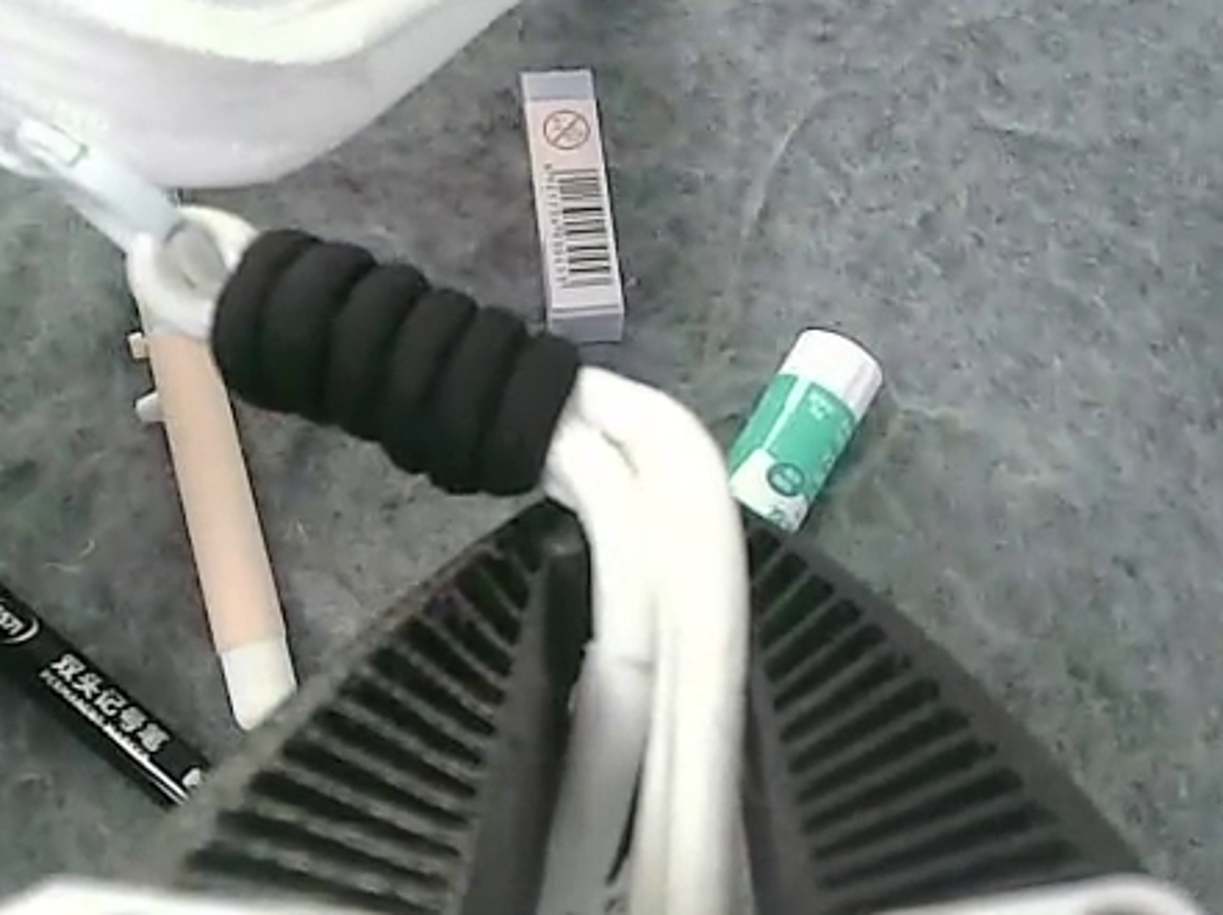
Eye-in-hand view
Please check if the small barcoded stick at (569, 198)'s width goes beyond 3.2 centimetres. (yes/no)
No.
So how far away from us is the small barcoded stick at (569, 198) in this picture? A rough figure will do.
Somewhere near 28 centimetres.
